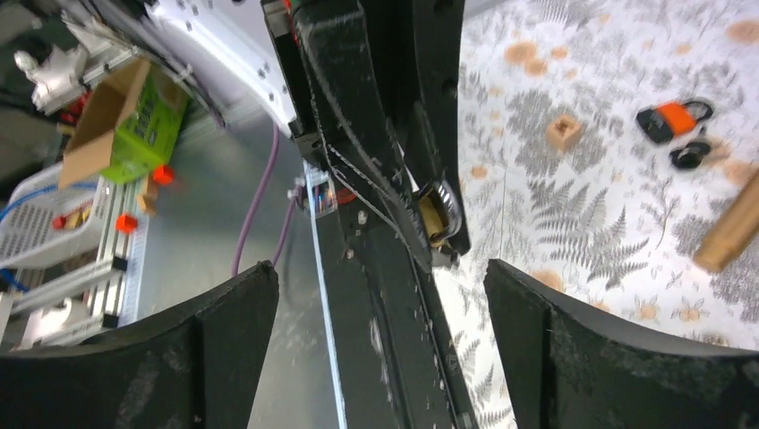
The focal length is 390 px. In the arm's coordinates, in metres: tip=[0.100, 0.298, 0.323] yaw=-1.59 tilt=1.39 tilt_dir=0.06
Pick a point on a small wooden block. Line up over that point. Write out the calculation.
Small wooden block: at (565, 129)
Spot straight below the gripper: (492, 368)
Error right in the picture ~ 0.125 m
Error up in the picture ~ 0.269 m
Picture right, in the arm's axes = (cos(yaw), sin(yaw)) = (cos(-1.59), sin(-1.59)) = (-0.019, -1.000)
Picture up, in the arm's axes = (-sin(yaw), cos(yaw)) = (1.000, -0.019)
Move = error right * picture right + error up * picture up = 0.125 * (-0.019, -1.000) + 0.269 * (1.000, -0.019) = (0.267, -0.130) m
New position = tip + move = (0.100, 0.298) + (0.267, -0.130) = (0.367, 0.168) m
Length of the move = sqrt(0.267**2 + (-0.130)**2) = 0.297 m
Lined up to begin with (within 0.02 m)? 0.297 >= 0.02, so no
